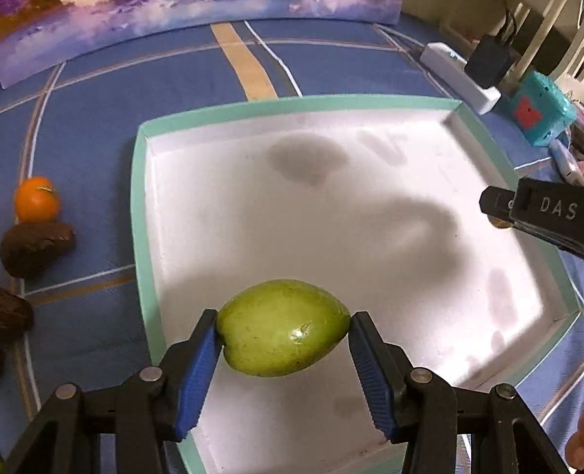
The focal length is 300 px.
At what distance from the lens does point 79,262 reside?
0.493ft

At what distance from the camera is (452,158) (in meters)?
0.241

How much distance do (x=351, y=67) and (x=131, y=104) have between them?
0.731 ft

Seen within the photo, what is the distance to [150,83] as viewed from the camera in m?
0.225

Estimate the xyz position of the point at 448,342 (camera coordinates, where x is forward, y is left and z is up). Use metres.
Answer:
(0.163, -0.099, -0.066)

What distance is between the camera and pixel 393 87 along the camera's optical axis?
277 mm

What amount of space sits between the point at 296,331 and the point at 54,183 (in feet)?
0.666

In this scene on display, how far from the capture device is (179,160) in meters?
0.191

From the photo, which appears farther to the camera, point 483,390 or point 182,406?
point 483,390

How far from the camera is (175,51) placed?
25.5 centimetres

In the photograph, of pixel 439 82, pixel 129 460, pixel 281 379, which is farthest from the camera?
pixel 439 82

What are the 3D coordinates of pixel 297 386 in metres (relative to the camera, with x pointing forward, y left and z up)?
(0.141, -0.004, -0.077)

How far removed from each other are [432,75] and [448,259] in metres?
0.267

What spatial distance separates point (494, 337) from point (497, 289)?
3.8 centimetres

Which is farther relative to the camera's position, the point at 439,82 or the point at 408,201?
the point at 439,82

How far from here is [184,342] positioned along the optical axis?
0.288ft

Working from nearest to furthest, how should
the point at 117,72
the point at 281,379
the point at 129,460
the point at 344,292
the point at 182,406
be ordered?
1. the point at 129,460
2. the point at 182,406
3. the point at 281,379
4. the point at 344,292
5. the point at 117,72

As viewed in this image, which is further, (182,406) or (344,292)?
(344,292)

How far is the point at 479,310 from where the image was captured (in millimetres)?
176

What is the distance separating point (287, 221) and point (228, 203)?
0.126 ft

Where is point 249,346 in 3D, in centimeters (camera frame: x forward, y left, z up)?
(9.5, 1.4, -3.7)

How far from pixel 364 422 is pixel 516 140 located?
1.198 ft

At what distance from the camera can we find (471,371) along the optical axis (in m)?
0.156
